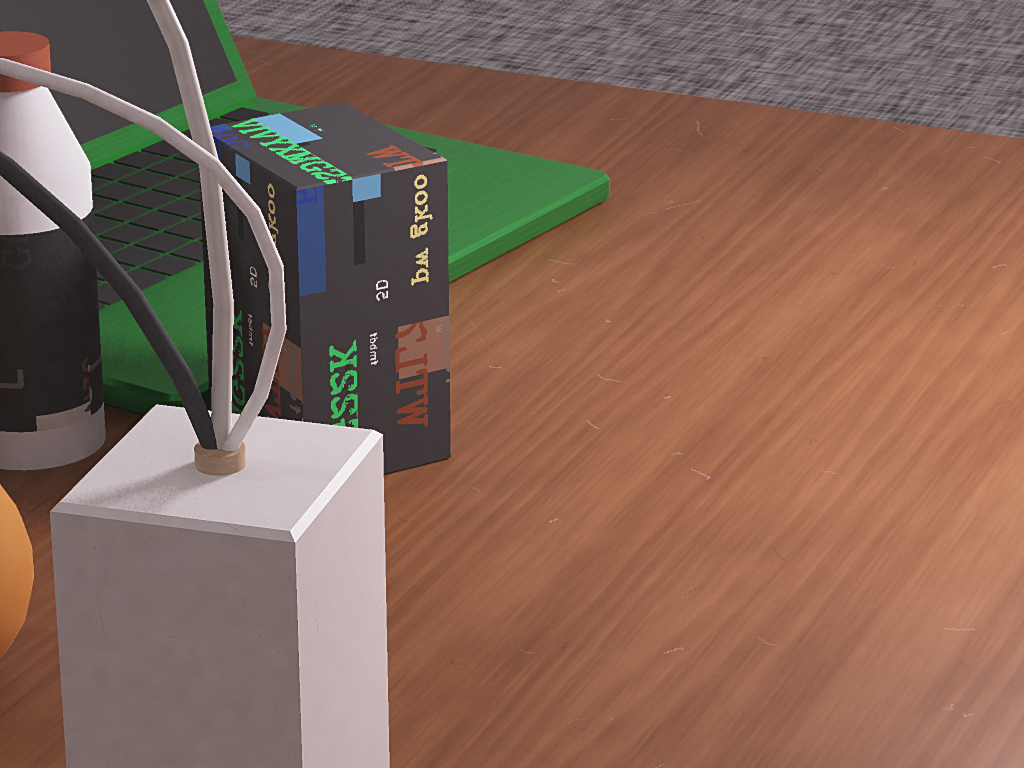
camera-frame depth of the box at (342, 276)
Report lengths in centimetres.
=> 111.5 cm.
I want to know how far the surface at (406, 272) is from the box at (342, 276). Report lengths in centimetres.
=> 2.6 cm.
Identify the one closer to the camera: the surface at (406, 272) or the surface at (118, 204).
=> The surface at (406, 272).
